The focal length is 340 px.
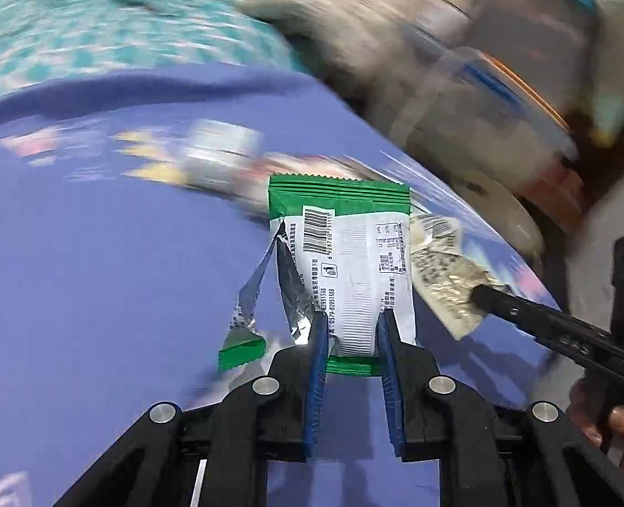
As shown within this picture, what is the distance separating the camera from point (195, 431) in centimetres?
7.0

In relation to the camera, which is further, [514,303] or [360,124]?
[360,124]

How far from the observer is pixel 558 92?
20.73 inches

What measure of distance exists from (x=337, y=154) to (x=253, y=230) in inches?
8.00

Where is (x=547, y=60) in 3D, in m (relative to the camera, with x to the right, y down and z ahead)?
(0.486, -0.411, 0.497)

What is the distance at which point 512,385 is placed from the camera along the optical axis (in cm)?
27.5

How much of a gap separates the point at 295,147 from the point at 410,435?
1.339 ft

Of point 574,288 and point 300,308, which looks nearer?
point 300,308

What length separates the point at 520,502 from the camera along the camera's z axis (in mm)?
48

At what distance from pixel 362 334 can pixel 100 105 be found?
0.44 m

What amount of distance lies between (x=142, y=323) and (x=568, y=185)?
1511 mm

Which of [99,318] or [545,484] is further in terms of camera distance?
[99,318]

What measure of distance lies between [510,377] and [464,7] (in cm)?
72.7

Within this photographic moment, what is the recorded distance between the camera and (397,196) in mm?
149

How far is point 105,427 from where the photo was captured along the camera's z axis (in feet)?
0.51

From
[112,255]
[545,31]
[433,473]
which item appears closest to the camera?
[433,473]

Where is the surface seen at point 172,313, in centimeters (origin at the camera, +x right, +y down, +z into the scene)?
(-10.1, 4.3, 22.7)

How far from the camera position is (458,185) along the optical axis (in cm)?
64.7

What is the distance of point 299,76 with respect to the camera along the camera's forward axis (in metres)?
0.56

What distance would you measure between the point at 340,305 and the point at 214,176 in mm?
227

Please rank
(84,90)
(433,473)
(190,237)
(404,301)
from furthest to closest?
(84,90) > (190,237) > (433,473) > (404,301)

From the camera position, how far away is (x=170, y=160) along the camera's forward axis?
13.25 inches

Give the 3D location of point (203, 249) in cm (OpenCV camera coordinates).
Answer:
(-9.1, -0.3, 27.3)
